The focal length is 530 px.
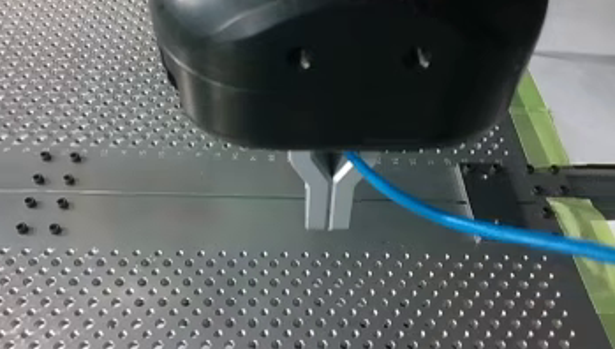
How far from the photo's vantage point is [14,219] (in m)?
0.506

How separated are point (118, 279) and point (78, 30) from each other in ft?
1.221

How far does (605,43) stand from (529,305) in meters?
0.482

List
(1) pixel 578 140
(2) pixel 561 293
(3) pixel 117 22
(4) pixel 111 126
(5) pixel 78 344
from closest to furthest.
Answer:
(5) pixel 78 344, (2) pixel 561 293, (4) pixel 111 126, (1) pixel 578 140, (3) pixel 117 22

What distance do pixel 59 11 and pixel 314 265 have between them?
49.6cm

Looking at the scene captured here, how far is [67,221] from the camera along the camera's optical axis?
1.677ft

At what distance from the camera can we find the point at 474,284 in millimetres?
517

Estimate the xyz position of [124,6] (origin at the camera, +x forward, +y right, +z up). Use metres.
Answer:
(0.733, -0.251, 0.230)

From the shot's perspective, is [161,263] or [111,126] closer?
[161,263]

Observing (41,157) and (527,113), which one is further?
(527,113)

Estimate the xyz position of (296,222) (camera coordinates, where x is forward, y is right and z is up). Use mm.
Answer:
(538, -11, -49)

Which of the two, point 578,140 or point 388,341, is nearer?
point 388,341

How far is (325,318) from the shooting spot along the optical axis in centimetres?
47.7

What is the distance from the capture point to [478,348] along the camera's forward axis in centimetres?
48.3

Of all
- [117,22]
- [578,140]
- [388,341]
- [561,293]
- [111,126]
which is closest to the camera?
[388,341]

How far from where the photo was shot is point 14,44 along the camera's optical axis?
26.04 inches

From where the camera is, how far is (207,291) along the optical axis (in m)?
0.480

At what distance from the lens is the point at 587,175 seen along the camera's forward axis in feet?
2.059

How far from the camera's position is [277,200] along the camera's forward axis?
0.554 metres

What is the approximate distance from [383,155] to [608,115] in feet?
1.021

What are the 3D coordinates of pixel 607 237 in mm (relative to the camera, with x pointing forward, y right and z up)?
(558, 306, -64)

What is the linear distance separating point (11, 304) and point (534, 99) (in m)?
0.629

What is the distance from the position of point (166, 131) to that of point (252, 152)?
0.330 feet
